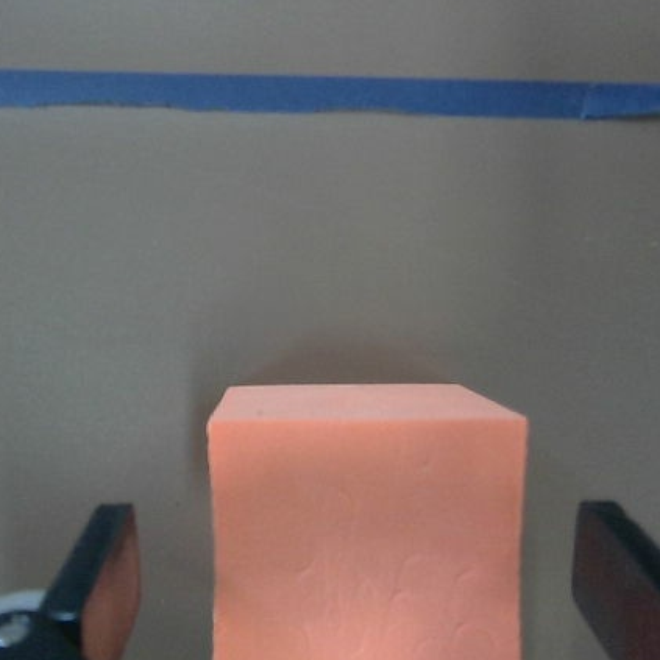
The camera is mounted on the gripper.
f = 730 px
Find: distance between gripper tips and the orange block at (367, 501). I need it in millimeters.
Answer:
23 millimeters
